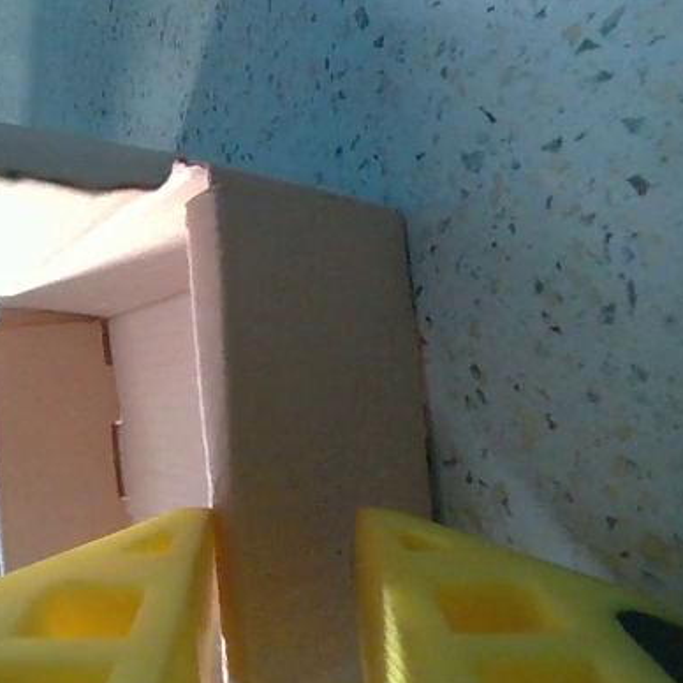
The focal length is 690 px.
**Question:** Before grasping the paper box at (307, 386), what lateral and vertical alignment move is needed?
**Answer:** right by 0.3 cm; up by 1.5 cm

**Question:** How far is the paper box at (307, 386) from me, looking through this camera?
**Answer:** approx. 10.0 cm

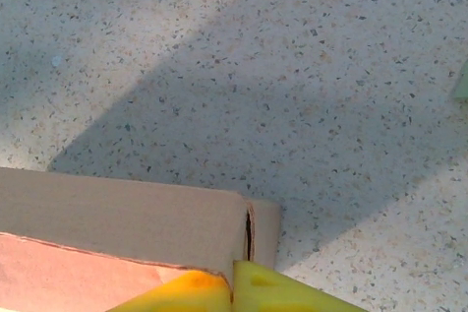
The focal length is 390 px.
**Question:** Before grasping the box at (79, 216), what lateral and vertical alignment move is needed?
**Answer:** left by 4.4 cm; up by 0.4 cm

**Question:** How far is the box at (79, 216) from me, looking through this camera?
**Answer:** approx. 11.1 cm

